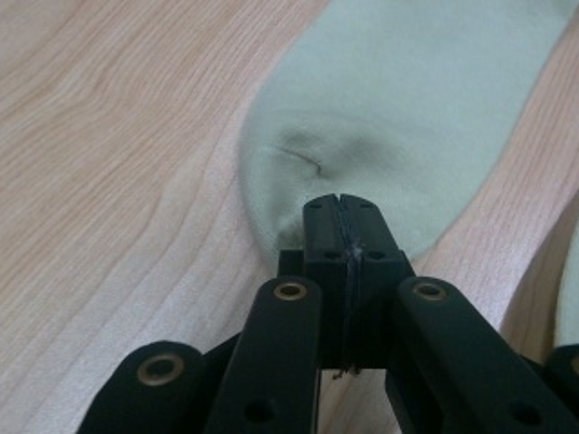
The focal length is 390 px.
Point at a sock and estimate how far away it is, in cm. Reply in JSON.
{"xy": [389, 103], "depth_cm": 11.7}
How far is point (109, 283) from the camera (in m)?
0.113
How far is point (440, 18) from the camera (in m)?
0.139
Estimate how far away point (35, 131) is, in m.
0.135
